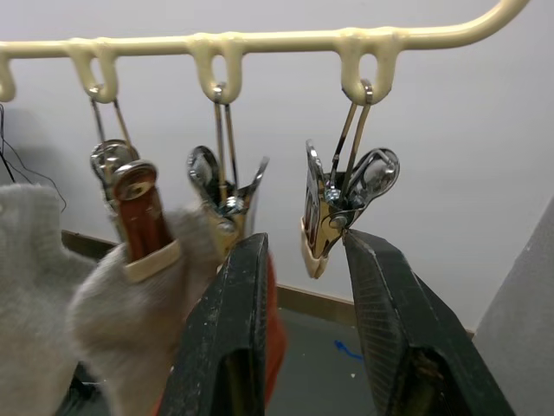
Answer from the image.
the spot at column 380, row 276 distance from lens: 2.9 inches
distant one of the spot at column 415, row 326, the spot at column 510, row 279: the spot at column 510, row 279
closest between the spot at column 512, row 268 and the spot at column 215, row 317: the spot at column 215, row 317
